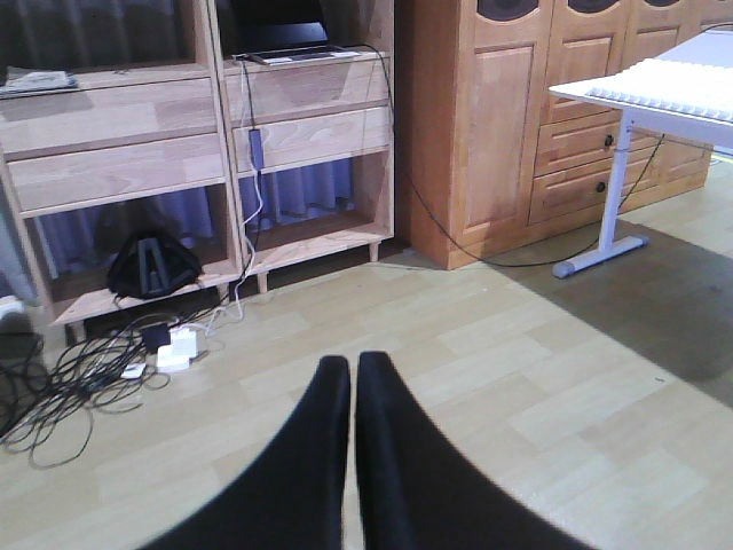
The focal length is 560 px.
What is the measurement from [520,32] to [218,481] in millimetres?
1569

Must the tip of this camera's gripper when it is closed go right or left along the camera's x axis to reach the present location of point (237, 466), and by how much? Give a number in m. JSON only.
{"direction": "left", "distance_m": 0.262}

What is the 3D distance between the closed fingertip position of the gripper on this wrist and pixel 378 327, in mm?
1664

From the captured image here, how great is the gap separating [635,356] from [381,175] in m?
1.00

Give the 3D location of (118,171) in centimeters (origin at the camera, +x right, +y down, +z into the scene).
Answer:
(-64.1, -21.6, 155.6)

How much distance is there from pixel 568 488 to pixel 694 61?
4.178ft

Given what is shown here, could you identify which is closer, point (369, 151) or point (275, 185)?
point (369, 151)

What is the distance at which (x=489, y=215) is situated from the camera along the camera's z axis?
208.1cm

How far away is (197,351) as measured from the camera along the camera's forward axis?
5.533 feet

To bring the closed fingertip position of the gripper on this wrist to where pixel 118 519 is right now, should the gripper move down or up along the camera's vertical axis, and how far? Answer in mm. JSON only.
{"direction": "down", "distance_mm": 521}

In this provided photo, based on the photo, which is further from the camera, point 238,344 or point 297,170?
point 297,170

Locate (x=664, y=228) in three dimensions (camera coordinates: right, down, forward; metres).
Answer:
(1.273, -0.091, 2.350)

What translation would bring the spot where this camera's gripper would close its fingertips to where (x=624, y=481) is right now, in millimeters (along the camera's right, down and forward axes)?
(572, 459, 1095)

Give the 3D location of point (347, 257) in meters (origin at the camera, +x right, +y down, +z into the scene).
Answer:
(-0.025, 0.026, 2.210)

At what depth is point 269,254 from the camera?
1985 millimetres

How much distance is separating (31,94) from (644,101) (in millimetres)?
1571

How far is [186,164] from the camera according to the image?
64.38 inches

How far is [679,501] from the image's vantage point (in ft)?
3.82

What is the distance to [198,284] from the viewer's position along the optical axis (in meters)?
1.82

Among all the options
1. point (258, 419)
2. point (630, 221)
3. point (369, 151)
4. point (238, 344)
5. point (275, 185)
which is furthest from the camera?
point (630, 221)

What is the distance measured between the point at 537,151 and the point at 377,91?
661 mm

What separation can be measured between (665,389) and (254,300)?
48.89 inches

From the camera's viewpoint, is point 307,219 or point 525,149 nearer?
point 525,149

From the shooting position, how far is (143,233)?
1773 millimetres

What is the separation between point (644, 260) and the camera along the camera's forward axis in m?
2.10

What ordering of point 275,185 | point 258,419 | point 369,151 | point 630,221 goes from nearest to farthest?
point 258,419 → point 369,151 → point 275,185 → point 630,221

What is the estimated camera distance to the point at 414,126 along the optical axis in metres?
2.02
